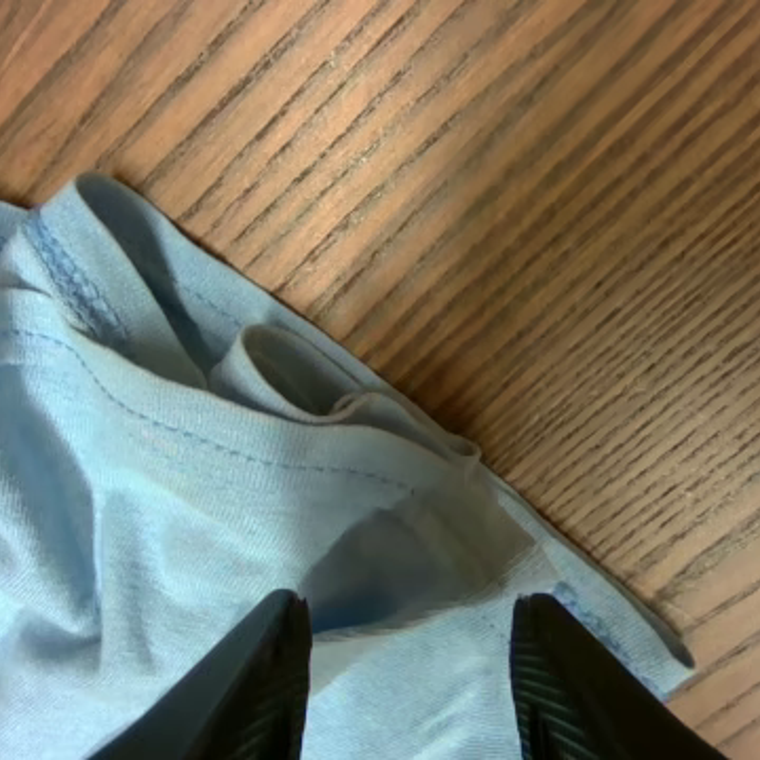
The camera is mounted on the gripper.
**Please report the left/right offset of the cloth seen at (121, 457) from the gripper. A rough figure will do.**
6 centimeters left

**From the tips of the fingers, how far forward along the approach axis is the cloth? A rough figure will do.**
4 centimeters

